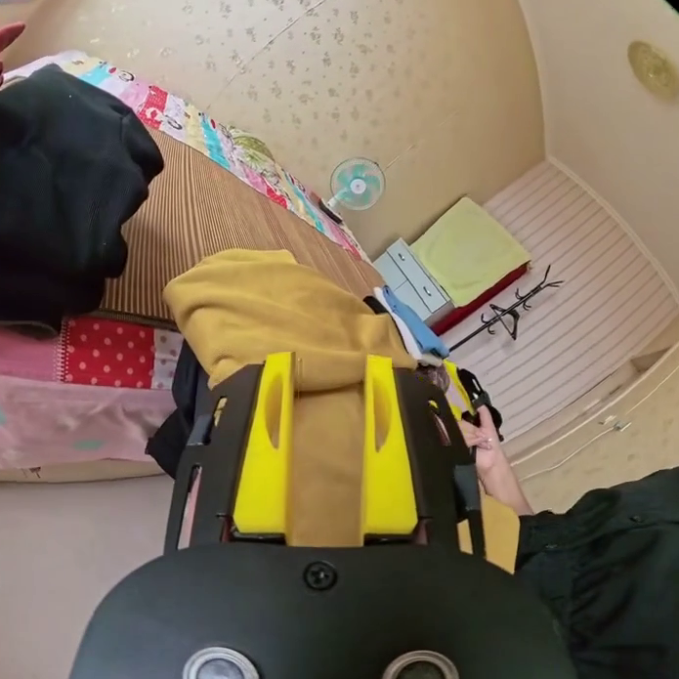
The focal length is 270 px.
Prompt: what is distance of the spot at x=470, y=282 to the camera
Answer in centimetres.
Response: Approximately 302 centimeters.

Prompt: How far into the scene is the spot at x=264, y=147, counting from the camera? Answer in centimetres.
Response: Approximately 162 centimeters.

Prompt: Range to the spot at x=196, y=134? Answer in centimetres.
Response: Approximately 108 centimeters.

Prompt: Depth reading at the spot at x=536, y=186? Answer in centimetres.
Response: Approximately 288 centimeters.

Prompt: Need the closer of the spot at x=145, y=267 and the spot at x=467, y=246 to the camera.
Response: The spot at x=145, y=267.

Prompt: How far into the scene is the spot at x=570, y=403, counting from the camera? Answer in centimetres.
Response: Approximately 254 centimeters.

